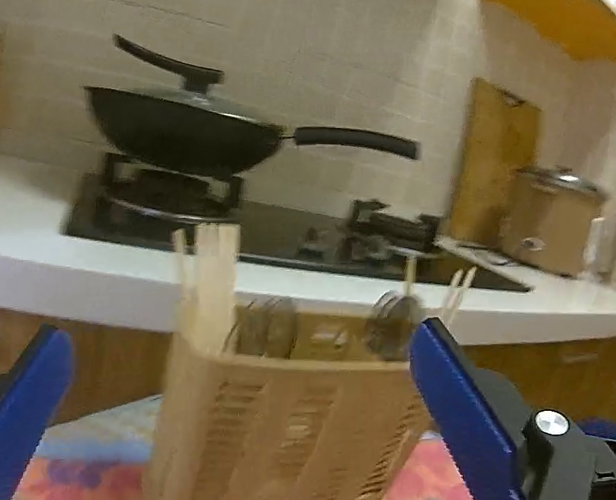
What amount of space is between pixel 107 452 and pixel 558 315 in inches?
25.60

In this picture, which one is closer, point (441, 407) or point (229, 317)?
point (441, 407)

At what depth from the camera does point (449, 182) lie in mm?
1258

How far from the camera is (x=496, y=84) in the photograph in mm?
1237

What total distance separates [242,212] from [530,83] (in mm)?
1065

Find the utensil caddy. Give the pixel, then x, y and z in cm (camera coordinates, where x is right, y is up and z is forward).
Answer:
(282, 442), at (-1.2, -11.3, 25.9)

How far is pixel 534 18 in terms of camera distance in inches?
45.75

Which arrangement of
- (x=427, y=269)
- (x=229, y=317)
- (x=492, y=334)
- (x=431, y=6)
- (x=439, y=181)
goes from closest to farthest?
(x=229, y=317)
(x=492, y=334)
(x=427, y=269)
(x=431, y=6)
(x=439, y=181)

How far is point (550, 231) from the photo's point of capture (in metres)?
1.024

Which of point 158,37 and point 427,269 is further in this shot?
point 158,37

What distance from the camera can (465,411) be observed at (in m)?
0.092

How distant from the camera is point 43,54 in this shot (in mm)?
767

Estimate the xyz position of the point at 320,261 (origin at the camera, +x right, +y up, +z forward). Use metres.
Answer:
(0.016, -0.015, 0.575)

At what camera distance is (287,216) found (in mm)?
850

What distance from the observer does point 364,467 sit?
0.987 ft

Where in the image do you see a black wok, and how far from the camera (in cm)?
(187, 129), 55.9 cm

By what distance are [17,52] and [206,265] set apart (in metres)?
0.799

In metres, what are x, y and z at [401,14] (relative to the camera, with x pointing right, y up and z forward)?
(0.250, 0.578, 1.053)

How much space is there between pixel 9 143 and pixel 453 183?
1.119 meters
